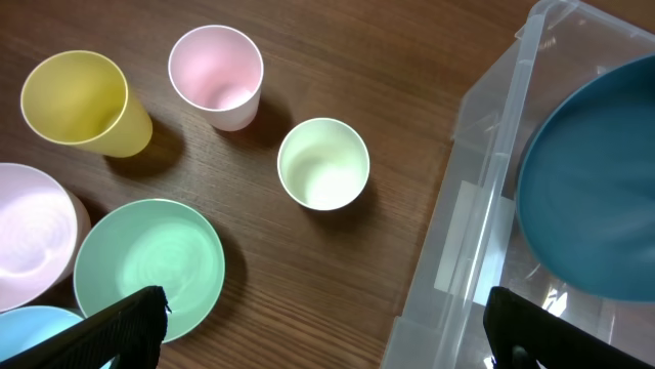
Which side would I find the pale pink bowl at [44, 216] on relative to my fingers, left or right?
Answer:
I'd say left.
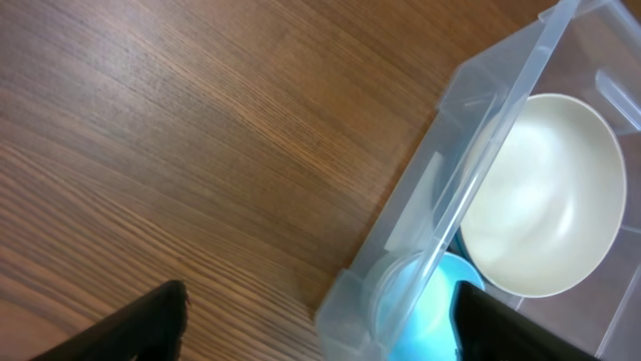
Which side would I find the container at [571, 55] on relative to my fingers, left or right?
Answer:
I'd say right.
